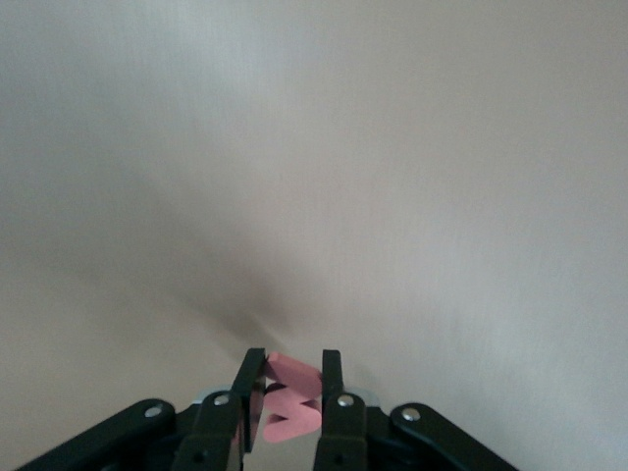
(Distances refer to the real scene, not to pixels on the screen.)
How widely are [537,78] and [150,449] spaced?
22.8 cm

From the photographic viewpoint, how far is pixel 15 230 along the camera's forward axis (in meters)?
0.19

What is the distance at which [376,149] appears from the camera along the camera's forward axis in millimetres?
193

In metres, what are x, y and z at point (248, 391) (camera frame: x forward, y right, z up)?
(0.127, -0.023, -0.051)

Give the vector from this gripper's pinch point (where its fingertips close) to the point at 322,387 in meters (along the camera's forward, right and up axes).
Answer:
(-0.033, 0.012, 0.011)

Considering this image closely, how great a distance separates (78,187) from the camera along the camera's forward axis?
0.19 m

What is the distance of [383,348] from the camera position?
0.20 meters

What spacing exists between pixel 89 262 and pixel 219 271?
0.221 feet

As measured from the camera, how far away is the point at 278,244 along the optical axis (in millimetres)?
197

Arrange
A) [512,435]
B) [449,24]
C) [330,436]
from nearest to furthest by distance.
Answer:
[330,436] < [449,24] < [512,435]

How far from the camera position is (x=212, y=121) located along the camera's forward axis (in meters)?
0.19

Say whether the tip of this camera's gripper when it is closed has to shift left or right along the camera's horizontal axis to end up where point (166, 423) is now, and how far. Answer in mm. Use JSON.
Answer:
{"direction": "left", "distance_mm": 32}

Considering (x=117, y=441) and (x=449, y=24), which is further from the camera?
(x=449, y=24)

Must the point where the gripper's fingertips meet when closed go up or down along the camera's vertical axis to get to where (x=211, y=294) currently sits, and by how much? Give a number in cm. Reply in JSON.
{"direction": "up", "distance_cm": 3.3}

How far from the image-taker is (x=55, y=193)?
0.631 feet

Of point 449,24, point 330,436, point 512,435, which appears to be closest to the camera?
point 330,436

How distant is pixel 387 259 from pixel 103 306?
0.15m

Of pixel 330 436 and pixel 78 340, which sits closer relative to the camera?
pixel 330 436

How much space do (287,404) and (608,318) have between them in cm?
18.1

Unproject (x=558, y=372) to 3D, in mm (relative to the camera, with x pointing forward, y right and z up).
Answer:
(208, 133, -73)

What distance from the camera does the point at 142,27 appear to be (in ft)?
0.61

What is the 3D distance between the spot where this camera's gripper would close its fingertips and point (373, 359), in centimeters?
5.7

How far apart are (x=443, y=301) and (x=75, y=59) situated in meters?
0.22

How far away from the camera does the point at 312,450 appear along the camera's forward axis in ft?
0.69

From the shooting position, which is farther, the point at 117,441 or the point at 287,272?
the point at 287,272

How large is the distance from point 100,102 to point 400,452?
20.1 cm

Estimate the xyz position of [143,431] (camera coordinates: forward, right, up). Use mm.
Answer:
(101, -46, -51)
